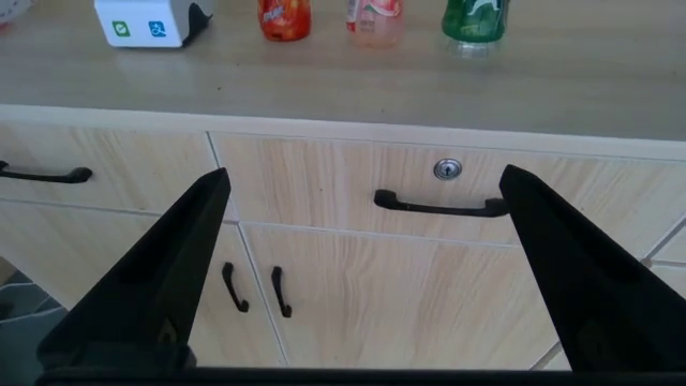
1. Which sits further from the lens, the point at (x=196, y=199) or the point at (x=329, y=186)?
the point at (x=329, y=186)
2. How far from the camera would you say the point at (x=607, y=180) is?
around 31.0 cm
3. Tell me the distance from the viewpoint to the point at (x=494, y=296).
around 47.9 cm
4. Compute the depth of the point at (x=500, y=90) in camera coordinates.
around 34.2 cm
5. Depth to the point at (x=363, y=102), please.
around 33.5 cm
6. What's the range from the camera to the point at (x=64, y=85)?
around 37.0 cm
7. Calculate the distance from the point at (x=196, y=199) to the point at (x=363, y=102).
around 25.8 cm
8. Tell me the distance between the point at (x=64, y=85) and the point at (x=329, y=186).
around 30.4 cm
